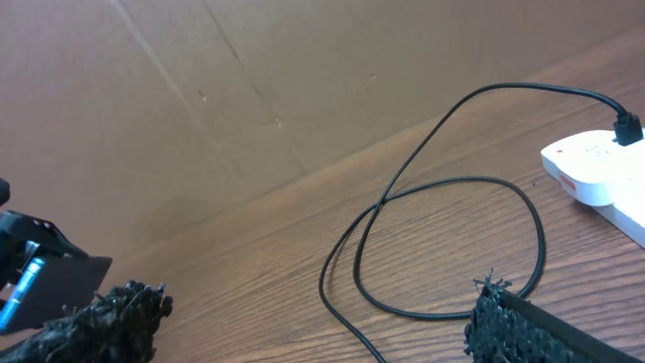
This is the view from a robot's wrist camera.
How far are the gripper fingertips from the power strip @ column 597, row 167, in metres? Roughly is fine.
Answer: It's 0.27 metres.
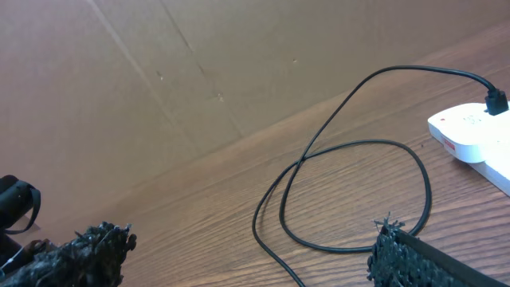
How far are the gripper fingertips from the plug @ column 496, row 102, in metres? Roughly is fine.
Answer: It's 0.28 metres.
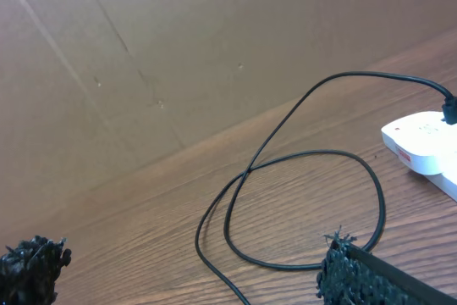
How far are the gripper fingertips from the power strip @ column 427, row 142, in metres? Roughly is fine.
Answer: It's 0.27 metres.
